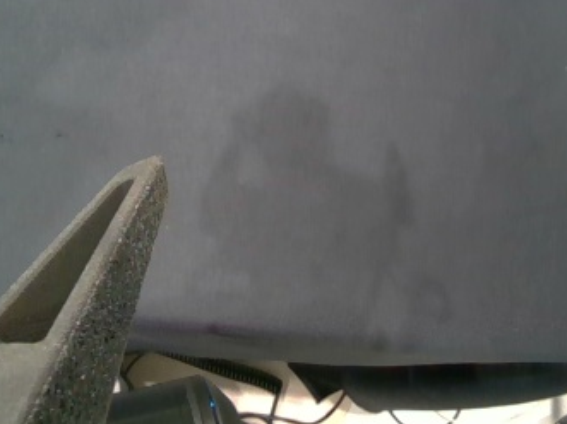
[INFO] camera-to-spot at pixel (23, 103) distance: 357 millimeters
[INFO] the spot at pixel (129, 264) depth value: 106 millimeters
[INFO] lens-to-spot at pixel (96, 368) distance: 92 millimeters
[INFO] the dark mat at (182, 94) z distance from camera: 368 millimeters
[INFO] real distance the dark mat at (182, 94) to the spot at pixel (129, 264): 279 millimeters
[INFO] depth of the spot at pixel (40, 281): 91 millimeters
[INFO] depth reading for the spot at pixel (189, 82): 371 millimeters
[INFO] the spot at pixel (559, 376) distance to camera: 375 millimeters
